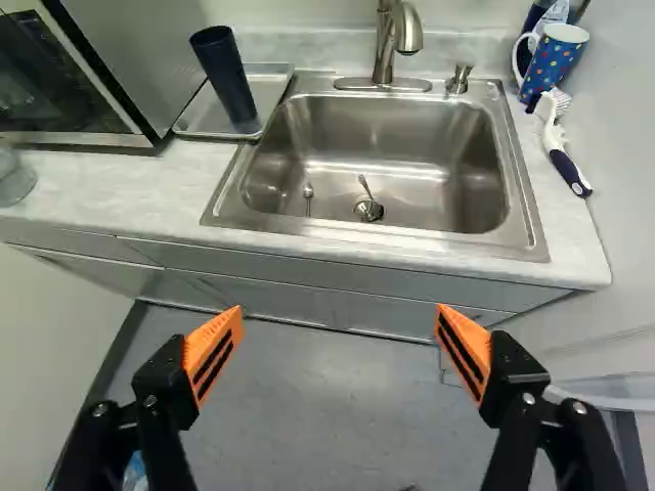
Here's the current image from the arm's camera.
Question: Determine the distance from the spotted blue mug at (553,62) to the spot at pixel (92,305). Give it in cm. Round it. Use a full sentence.
Answer: The segment joining the spotted blue mug at (553,62) and the spot at pixel (92,305) has a length of 177 cm.

Question: Please tell me the depth of the brush at (559,149) as seen from the camera. Give it in cm. Round it. Use a full sentence.
Answer: The distance between the camera and the brush at (559,149) comes out to 49 cm.

Question: the flat metal tray at (190,123) further from lens than the dark blue cup at (227,80)
(Y/N)
Answer: Y

Question: How much distance separates the camera from the steel sink at (410,163) in cm? Round it. Use a full sentence.
Answer: The camera sees the steel sink at (410,163) at a depth of 78 cm.

